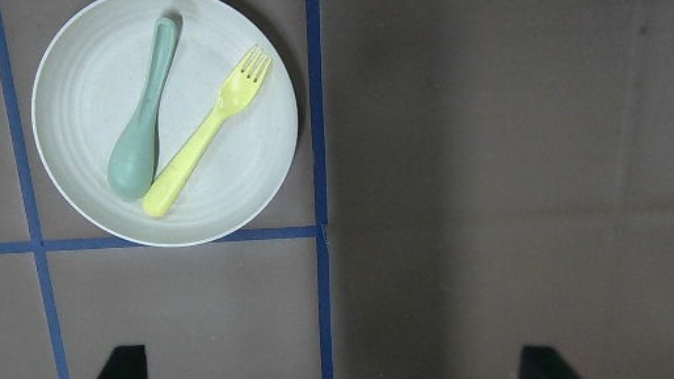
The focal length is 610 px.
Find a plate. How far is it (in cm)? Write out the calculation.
Pixel: (96, 62)
Opposite edges: (33, 116), (297, 116)
Size in pixels = 297 - 33 = 264 px
True size ≈ 20.0 cm
Distance = focal length · true size / size in pixels = 610 · 20.0 / 264 = 46.2 cm
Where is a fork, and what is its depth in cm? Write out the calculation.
Pixel: (244, 81)
Opposite edges: (150, 215), (265, 51)
Size in pixels = √((265 - 150)² + (215 - 51)²) = 200 px
True size ≈ 15.8 cm
Distance = focal length · true size / size in pixels = 610 · 15.8 / 200 = 48.2 cm
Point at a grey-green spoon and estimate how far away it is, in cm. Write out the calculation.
Pixel: (133, 160)
Opposite edges: (124, 198), (168, 19)
Size in pixels = √((168 - 124)² + (198 - 19)²) = 184 px
True size ≈ 14.4 cm
Distance = focal length · true size / size in pixels = 610 · 14.4 / 184 = 47.7 cm
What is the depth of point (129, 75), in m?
0.469
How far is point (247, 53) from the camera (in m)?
0.456
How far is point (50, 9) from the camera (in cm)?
45.6
